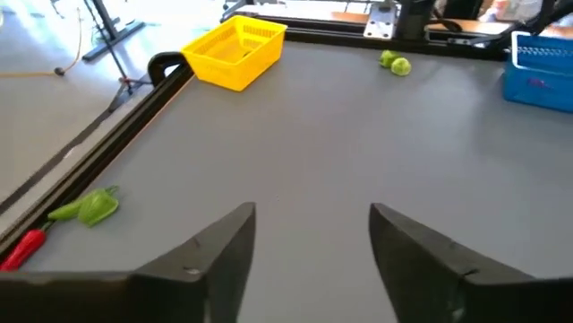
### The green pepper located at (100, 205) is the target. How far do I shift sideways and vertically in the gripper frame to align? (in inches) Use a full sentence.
To line the gripper up with the green pepper located at (100, 205) in its own frame, it should move 8.2 in to the left and 3.5 in down.

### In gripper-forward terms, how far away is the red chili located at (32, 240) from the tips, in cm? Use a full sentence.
Depth-wise, along the approach, the red chili located at (32, 240) lies in front of the fingers by 14.0 cm.

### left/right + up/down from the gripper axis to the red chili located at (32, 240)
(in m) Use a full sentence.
To center the red chili located at (32, 240) on the tool axis, the gripper moves 0.261 m to the left and 0.110 m down.

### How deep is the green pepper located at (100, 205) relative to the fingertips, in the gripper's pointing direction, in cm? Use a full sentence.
The remaining forward travel before the fingers are even with the green pepper located at (100, 205) is 17.2 cm.

